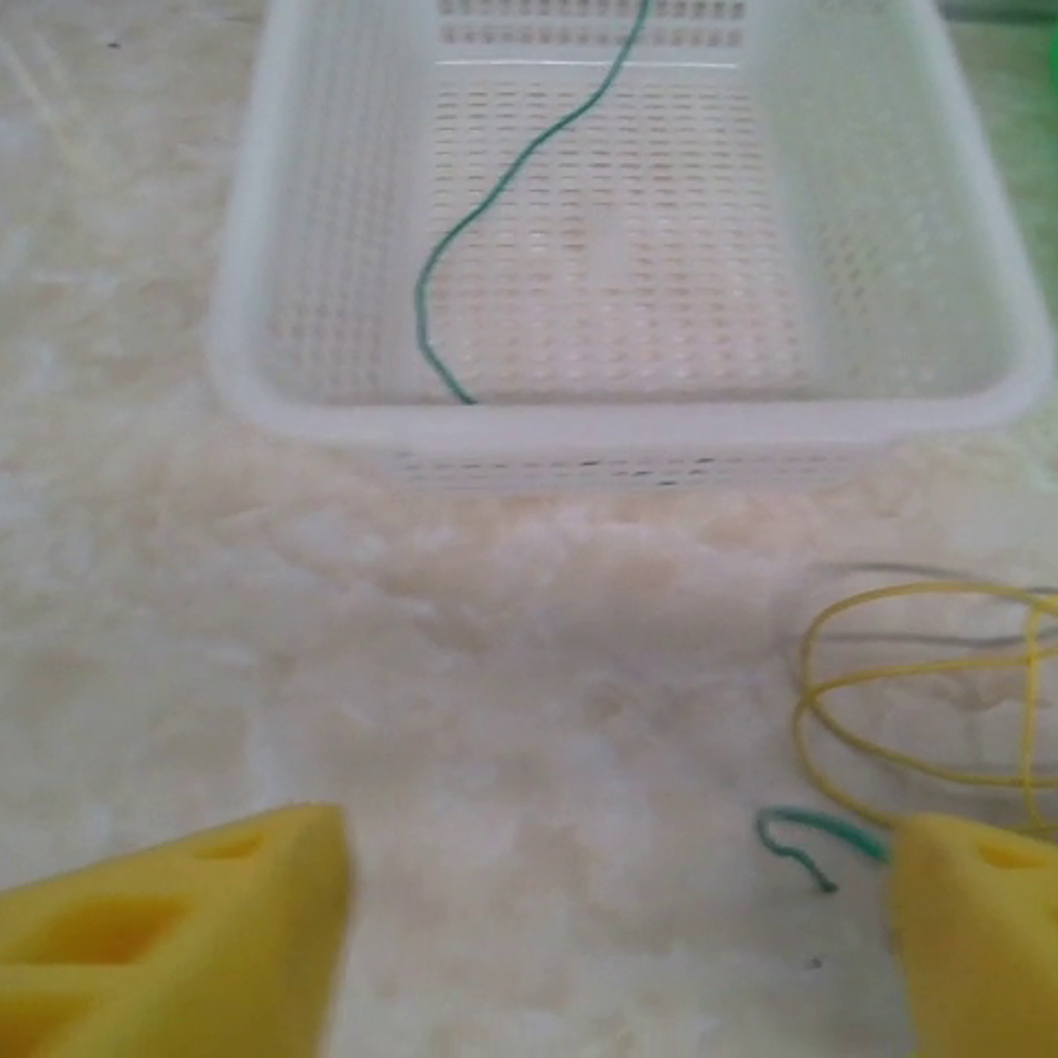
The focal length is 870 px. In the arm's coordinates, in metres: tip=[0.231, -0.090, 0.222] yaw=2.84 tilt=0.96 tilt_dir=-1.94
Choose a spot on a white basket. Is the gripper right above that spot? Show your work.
White basket: pixel (629, 415)
Going straight down, the gripper lands at: (554, 957)
Gap right in the image ≈ 0.012 m
Gap up in the image ≈ 0.136 m
Image right, in the arm's axes = (cos(yaw), sin(yaw)) = (cos(2.84), sin(2.84)) = (-0.955, 0.297)
Image up, in the arm's axes = (-sin(yaw), cos(yaw)) = (-0.297, -0.955)
Move = gap right * image right + gap up * image up = 0.012 * (-0.955, 0.297) + 0.136 * (-0.297, -0.955) = (-0.052, -0.126) m
Goal = tip + move = (0.231, -0.090) + (-0.052, -0.126) = (0.179, -0.216) m
Length of the move = sqrt((-0.052)^2 + (-0.126)^2) = 0.136 m
Lined up (within 0.02 m)? 0.136 >= 0.02, so no
